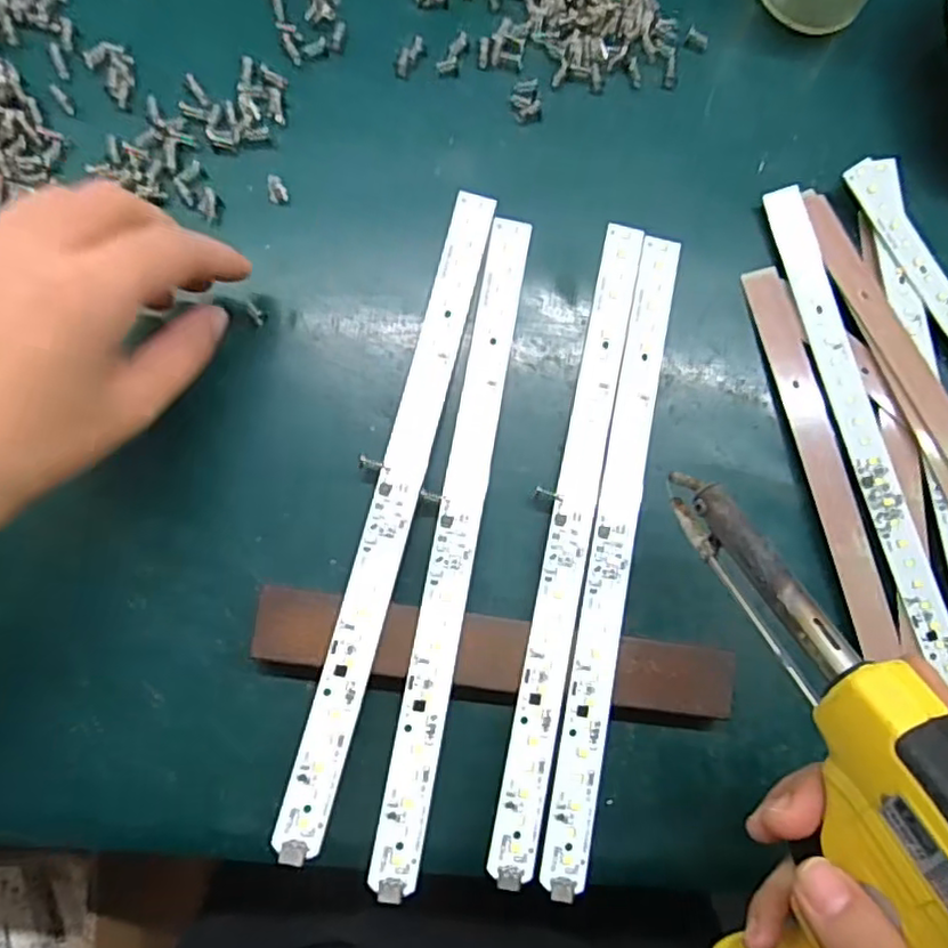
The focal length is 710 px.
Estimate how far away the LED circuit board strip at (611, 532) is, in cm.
30.5
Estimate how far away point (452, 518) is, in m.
0.293
